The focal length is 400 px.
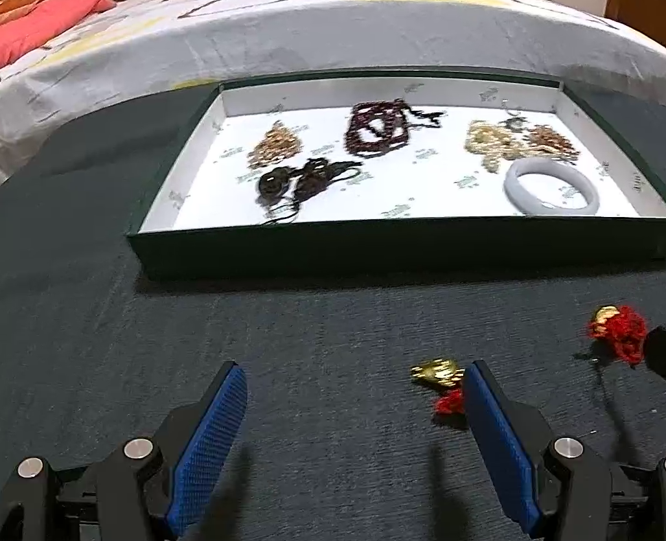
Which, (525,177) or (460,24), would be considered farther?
(460,24)

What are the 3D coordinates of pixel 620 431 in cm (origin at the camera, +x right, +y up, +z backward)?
(12.5, -7.1, -13.1)

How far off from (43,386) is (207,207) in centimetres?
15.3

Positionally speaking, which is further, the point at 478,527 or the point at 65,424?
the point at 65,424

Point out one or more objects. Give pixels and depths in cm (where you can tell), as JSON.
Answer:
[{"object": "bed", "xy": [291, 19], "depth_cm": 44.5}, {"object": "dark green tray", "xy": [407, 256], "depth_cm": 19.3}, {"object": "round table", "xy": [32, 369], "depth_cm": 17.2}, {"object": "pale bangle", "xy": [551, 186]}]

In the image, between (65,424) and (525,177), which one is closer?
(65,424)

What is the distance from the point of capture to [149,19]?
0.61 meters

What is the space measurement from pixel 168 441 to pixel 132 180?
0.27m

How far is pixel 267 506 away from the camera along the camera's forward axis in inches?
5.09

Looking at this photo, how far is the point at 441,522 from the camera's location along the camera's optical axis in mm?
120

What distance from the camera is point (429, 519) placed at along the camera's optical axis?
0.12m

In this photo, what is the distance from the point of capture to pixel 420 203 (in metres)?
0.24

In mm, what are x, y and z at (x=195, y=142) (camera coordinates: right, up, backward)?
(-105, 97, -280)

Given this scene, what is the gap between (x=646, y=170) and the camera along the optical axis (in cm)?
21.1

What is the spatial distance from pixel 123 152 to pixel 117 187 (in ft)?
0.25

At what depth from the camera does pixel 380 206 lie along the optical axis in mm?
240

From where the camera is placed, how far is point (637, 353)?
148 mm

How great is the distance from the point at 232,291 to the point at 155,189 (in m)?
0.08
